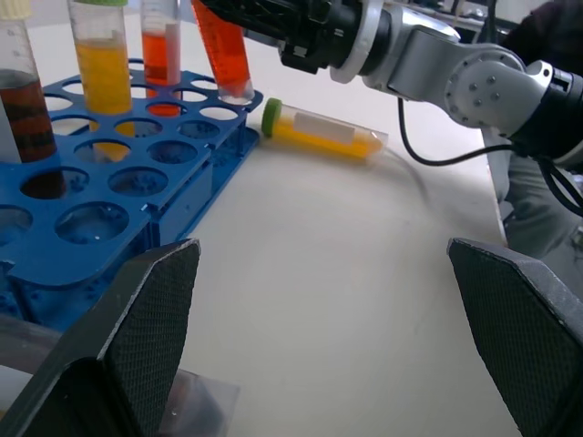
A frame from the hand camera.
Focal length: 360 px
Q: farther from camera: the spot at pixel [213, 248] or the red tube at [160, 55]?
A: The red tube at [160, 55]
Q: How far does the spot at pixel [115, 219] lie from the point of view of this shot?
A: 17.5 cm
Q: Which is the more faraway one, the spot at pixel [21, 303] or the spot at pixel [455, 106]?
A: The spot at pixel [455, 106]
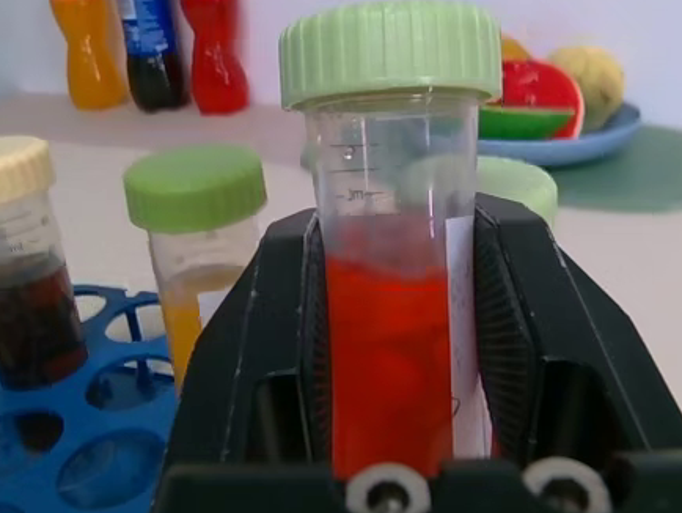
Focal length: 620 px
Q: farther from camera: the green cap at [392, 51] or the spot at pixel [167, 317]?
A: The spot at pixel [167, 317]
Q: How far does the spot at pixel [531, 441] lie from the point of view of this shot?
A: 7.0 cm
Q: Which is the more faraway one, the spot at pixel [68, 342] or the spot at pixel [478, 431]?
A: The spot at pixel [68, 342]
